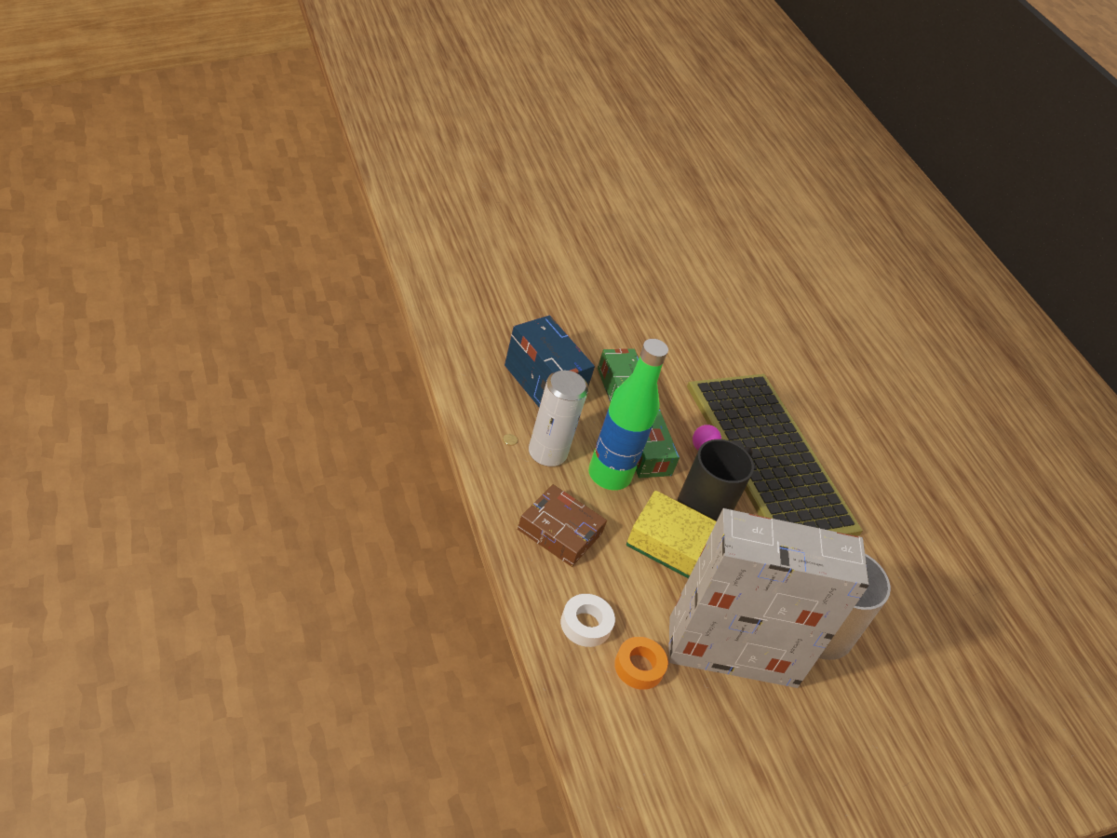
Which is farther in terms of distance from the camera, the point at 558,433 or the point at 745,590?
the point at 558,433

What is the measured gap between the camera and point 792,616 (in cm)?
119.9

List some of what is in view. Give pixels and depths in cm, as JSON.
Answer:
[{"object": "can", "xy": [558, 417], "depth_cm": 138.7}, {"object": "sponge", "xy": [670, 533], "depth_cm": 136.7}]

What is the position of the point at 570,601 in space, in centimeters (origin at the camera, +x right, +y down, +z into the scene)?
(1.4, 21.4, 129.3)

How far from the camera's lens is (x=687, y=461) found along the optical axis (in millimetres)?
1518

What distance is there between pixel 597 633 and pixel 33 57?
277.4 centimetres

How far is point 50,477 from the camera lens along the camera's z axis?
2315 mm

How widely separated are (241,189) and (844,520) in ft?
7.265

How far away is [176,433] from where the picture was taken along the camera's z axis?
2463 mm

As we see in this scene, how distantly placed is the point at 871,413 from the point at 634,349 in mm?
382

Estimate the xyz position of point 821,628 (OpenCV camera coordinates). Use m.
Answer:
(0.288, 0.229, 1.209)

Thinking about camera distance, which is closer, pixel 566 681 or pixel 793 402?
pixel 566 681

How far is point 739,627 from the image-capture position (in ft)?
4.008

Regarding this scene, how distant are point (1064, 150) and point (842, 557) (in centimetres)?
109.1

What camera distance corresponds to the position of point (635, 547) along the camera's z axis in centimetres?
138.6

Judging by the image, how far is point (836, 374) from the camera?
5.622ft

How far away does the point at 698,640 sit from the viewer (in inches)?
49.07

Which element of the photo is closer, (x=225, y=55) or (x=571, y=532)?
(x=571, y=532)
